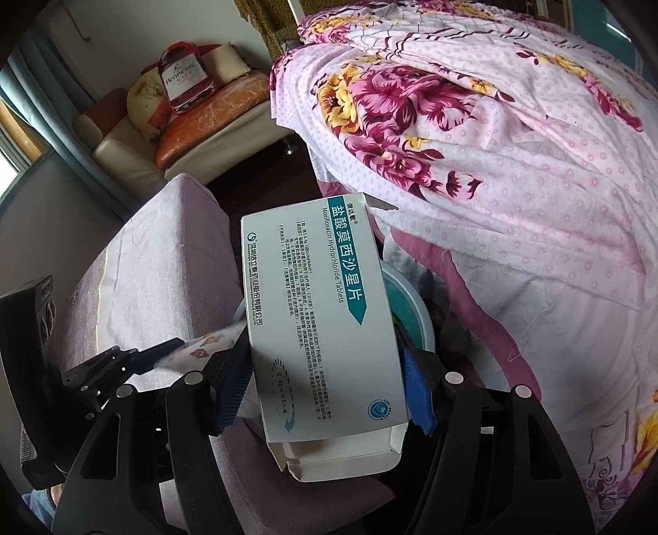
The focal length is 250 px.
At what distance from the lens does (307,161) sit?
1161 millimetres

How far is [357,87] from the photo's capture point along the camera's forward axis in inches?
9.92

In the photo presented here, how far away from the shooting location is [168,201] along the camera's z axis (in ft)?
1.327

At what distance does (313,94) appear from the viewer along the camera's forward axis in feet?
1.126

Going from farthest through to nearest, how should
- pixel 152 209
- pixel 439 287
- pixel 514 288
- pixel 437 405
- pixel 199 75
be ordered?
pixel 199 75 > pixel 152 209 > pixel 439 287 > pixel 514 288 > pixel 437 405

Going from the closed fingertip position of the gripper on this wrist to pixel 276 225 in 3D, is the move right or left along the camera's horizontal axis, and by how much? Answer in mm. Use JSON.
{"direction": "left", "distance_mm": 23}

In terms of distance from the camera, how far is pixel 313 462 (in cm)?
9.0

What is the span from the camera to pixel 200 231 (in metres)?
0.391

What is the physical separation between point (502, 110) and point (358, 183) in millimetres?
209

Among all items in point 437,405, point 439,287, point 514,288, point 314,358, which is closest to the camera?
point 437,405

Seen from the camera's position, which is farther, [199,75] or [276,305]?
[199,75]

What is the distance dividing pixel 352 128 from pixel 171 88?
1.274m

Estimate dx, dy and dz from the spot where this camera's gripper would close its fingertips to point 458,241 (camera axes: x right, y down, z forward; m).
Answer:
(0.103, -0.055, 0.049)

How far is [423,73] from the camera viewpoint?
0.736 feet

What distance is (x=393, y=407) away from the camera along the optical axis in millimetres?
87

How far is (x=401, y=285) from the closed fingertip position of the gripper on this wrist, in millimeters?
147

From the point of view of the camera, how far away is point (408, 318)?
26.5cm

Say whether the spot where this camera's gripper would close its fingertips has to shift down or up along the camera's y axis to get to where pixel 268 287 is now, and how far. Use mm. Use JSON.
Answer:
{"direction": "up", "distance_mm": 27}

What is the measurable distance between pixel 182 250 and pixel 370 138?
0.286m

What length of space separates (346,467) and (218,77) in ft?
4.999

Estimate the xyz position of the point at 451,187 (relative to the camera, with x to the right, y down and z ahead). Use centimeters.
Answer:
(10.2, -6.3, 18.0)

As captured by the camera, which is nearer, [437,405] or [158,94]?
[437,405]

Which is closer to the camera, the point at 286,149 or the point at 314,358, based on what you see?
the point at 314,358

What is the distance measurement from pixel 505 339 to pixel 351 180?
0.278 meters

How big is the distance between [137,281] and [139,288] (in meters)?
0.020

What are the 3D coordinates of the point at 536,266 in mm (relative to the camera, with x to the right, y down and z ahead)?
(136, 0, 120)

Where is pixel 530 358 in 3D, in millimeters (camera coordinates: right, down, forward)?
(177, 80, 154)
